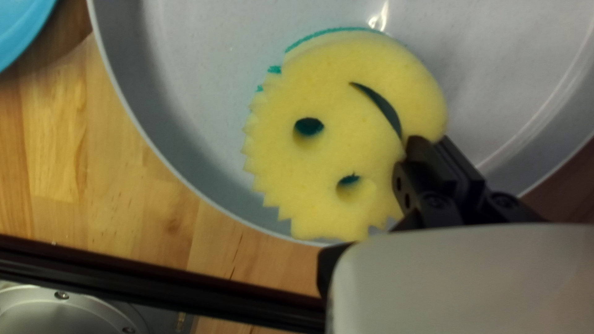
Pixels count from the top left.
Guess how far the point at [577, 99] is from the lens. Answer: 17.4cm or so.
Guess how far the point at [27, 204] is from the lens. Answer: 21.5cm or so.
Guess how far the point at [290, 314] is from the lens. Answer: 25.0cm or so.
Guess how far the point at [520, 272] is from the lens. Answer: 6.7cm or so.
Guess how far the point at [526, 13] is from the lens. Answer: 16.1cm or so.
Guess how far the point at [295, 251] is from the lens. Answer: 24.0cm or so.
